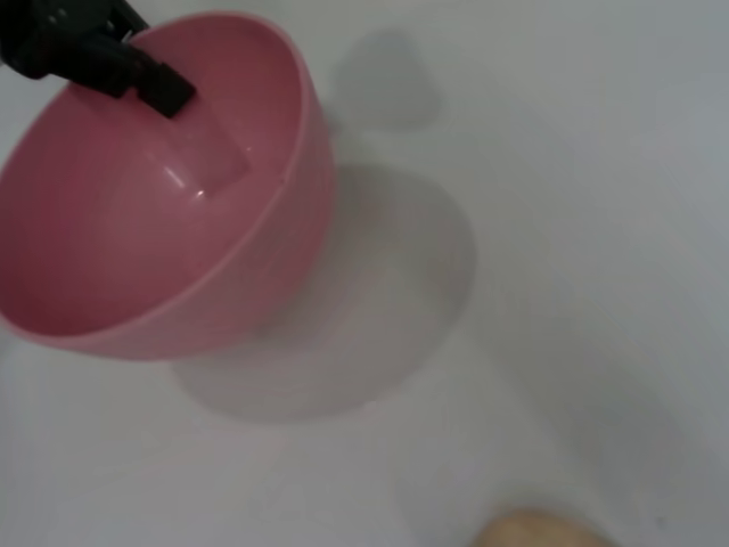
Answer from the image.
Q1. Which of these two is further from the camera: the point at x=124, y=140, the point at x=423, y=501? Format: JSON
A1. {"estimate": "point at x=124, y=140"}

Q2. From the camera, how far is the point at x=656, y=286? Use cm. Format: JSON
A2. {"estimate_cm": 28.8}

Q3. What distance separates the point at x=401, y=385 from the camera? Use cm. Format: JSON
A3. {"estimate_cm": 28.9}

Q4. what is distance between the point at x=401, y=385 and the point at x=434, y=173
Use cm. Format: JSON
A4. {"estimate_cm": 12.4}

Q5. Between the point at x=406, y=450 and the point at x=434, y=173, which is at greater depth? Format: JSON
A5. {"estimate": "point at x=434, y=173"}

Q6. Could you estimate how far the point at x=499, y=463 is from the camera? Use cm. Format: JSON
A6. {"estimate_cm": 25.9}

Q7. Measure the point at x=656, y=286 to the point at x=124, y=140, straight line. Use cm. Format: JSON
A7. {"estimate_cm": 25.6}

